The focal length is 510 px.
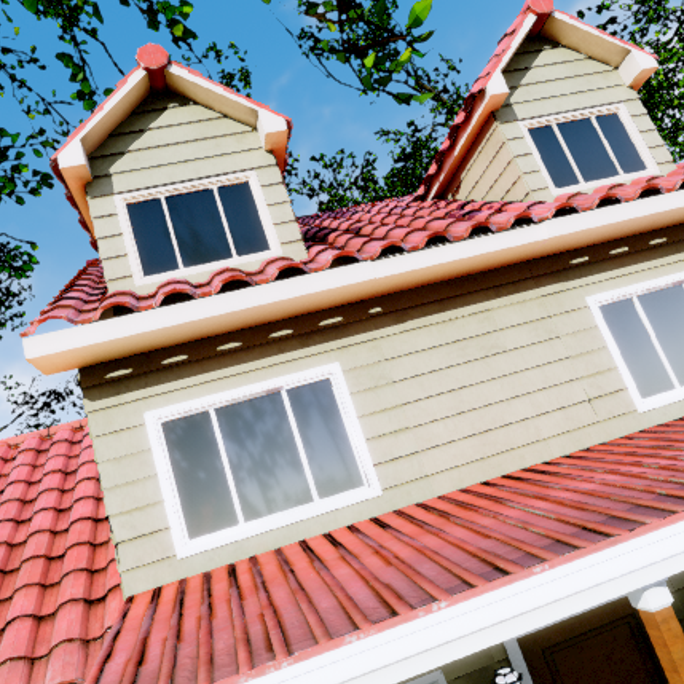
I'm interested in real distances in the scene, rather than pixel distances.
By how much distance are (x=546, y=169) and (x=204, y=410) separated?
16.7 ft

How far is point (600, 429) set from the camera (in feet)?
18.4

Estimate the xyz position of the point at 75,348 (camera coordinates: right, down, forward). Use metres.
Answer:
(-2.37, 0.06, 4.34)

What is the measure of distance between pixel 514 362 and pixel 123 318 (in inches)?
158

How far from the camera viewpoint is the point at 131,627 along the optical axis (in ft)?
11.3

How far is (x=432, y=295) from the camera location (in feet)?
19.0

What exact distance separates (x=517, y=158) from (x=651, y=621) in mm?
5277

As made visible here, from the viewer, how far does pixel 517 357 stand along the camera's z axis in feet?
18.7

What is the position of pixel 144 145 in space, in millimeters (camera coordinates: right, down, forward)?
(-2234, -2175, 5737)

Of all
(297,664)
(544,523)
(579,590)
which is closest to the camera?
(297,664)

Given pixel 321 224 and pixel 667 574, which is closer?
pixel 667 574

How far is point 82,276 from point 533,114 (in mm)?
6136

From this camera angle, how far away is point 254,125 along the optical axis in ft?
19.9

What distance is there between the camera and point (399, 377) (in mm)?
5360

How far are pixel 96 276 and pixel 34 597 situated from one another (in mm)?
3989

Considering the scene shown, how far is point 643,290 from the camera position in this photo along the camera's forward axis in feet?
20.9

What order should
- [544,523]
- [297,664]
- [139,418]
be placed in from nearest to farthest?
[297,664]
[544,523]
[139,418]

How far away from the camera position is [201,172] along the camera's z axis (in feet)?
18.9

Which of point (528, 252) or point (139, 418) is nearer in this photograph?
point (139, 418)

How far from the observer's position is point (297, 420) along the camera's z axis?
5.05 metres

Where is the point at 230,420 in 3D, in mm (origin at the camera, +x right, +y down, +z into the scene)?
(-1116, 782, 4914)

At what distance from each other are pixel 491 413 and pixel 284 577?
2807 millimetres

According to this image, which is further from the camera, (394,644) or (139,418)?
(139,418)
